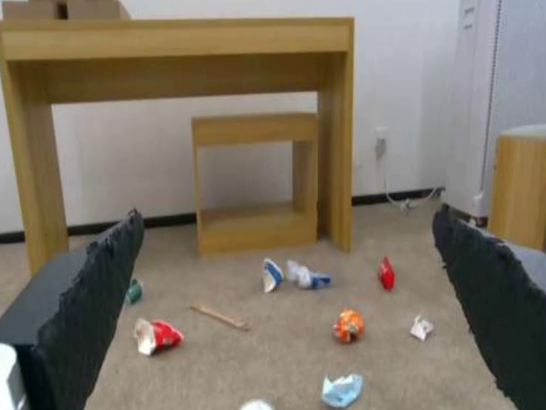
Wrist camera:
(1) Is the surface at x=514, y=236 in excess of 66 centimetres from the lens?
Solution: Yes
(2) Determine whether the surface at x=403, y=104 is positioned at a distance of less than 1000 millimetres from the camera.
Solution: No
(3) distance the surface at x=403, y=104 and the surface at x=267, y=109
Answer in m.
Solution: The distance is about 0.887 metres.
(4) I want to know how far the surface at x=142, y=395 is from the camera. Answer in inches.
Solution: Roughly 34.7 inches from the viewpoint.
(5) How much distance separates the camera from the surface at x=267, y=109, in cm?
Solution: 216.2 centimetres or so.
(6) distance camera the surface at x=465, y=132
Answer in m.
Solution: I'd say 1.941 metres.
